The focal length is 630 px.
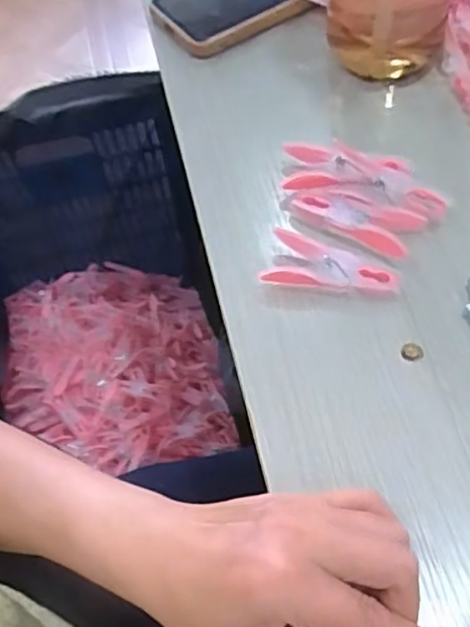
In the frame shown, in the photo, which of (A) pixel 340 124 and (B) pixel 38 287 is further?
(B) pixel 38 287

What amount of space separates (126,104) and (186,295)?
13.14 inches

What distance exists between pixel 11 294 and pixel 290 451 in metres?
1.02

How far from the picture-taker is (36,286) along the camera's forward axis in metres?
1.22

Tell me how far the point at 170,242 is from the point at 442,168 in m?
0.88

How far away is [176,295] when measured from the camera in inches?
48.17

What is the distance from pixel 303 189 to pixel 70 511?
0.24 m

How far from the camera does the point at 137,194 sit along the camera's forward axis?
119.3 cm

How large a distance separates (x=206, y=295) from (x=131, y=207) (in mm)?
222

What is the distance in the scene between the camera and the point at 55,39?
184.0 cm

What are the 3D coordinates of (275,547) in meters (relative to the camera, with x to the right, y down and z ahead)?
(0.016, 0.092, 0.234)

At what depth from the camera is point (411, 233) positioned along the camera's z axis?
39.2 centimetres

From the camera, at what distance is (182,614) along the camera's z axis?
24.5cm

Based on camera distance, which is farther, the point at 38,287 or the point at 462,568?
the point at 38,287

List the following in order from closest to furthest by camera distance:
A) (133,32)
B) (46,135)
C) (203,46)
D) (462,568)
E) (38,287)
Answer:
(462,568) → (203,46) → (46,135) → (38,287) → (133,32)

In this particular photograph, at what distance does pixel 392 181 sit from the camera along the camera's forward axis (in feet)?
1.31

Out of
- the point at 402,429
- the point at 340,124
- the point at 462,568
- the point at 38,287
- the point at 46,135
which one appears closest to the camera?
the point at 462,568

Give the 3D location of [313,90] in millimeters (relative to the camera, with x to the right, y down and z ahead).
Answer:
(58, -154, 487)

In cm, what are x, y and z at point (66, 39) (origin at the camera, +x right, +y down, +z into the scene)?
(-42.5, -67.7, 182.7)

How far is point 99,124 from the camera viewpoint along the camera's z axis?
3.551 feet

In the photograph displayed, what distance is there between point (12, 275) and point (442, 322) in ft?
3.35

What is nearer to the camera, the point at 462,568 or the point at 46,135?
the point at 462,568

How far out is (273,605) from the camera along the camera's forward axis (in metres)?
0.22
